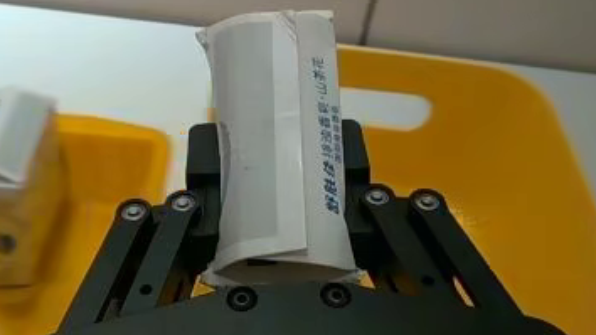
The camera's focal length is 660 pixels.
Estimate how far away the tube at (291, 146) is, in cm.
15.7
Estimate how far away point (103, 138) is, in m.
0.400
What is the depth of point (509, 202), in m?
0.429
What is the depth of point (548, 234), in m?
0.378
